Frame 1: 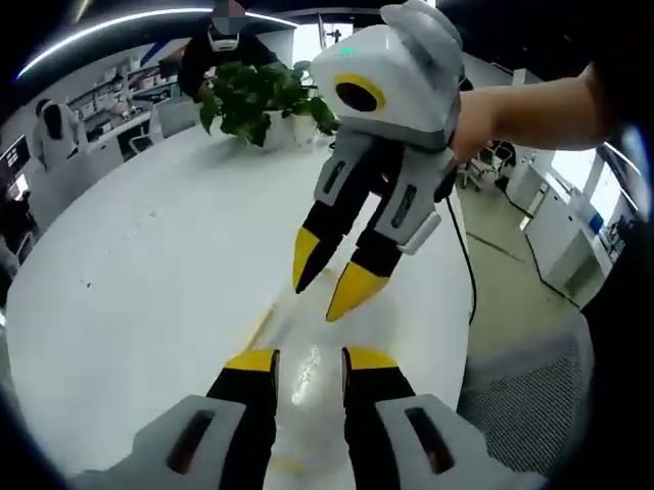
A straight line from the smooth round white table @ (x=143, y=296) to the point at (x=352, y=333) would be 0.30 meters long.
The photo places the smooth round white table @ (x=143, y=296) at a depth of 0.23 meters.
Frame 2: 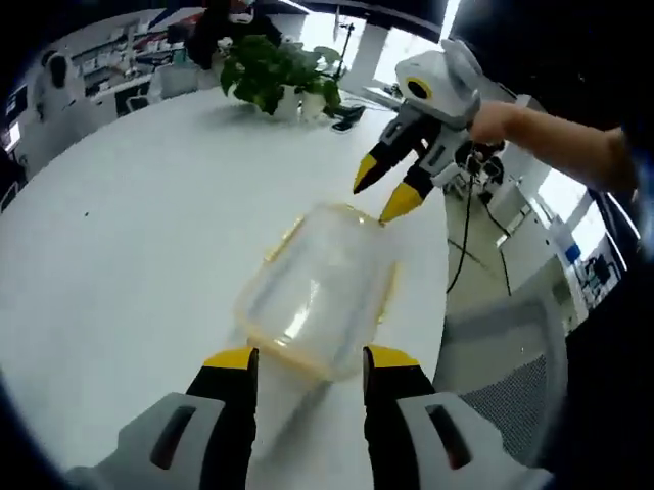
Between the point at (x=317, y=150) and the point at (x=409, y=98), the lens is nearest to the point at (x=409, y=98).
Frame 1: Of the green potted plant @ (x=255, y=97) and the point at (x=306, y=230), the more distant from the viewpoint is the green potted plant @ (x=255, y=97).
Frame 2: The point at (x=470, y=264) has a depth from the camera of 1.79 meters.
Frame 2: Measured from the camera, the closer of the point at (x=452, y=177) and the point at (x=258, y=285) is the point at (x=452, y=177).
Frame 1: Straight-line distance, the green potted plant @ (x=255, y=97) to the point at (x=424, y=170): 0.49 meters.
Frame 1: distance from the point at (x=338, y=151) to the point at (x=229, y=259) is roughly 0.23 meters
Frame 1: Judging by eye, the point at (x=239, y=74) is 0.39 meters from the camera.
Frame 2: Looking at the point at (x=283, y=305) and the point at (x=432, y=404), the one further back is the point at (x=283, y=305).
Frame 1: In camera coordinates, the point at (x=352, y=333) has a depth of 0.24 meters.
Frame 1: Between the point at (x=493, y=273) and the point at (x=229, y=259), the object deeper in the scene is the point at (x=493, y=273).
